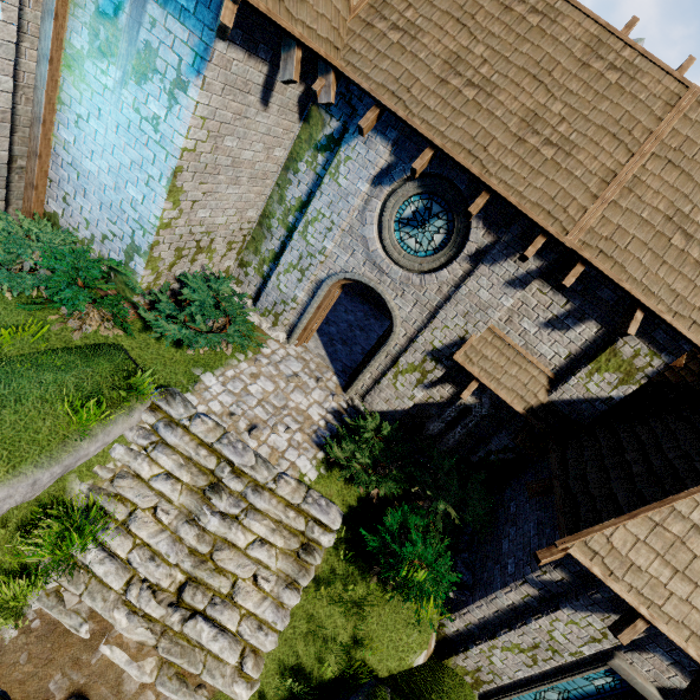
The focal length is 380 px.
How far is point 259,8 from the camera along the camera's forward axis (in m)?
5.02

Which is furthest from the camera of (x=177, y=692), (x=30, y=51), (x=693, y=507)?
(x=30, y=51)

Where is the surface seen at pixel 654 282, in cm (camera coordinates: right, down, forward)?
(534, -118, 654)

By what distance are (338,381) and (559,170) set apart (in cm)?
681

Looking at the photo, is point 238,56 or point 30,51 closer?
point 238,56

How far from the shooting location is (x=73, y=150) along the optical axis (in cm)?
724

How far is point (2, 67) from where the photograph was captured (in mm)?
5969

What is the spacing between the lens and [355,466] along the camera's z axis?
8.20 metres

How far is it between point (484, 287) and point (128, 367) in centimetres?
719

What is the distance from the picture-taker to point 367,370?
31.3 ft

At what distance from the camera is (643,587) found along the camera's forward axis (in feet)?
17.4

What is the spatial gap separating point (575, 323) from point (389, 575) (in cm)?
616

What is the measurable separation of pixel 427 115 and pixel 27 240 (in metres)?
7.78

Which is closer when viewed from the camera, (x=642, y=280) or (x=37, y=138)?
(x=642, y=280)

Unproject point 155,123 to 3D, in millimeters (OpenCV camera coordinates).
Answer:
(-3197, -3717, 6342)

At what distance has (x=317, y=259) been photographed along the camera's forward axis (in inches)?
357

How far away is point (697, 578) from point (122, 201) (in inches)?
440

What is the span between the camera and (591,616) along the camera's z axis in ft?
19.5

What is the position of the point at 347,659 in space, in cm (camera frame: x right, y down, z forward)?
(-5, 572, 692)

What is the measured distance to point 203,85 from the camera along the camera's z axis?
5.88m

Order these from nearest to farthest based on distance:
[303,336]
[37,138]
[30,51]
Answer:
[30,51]
[37,138]
[303,336]

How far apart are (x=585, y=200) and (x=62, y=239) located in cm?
993

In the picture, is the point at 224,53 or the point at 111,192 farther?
the point at 111,192
